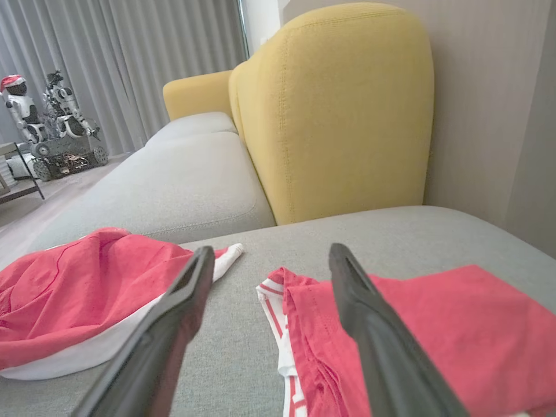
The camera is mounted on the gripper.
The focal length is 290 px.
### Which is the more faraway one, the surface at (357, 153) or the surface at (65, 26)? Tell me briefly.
Looks like the surface at (65, 26).

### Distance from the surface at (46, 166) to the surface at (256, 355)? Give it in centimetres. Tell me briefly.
Just about 340.4 cm.

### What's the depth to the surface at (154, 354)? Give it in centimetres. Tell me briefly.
The camera is 6.3 cm from the surface at (154, 354).

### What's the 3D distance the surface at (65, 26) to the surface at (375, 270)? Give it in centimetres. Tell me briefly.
That's roughly 398.2 cm.

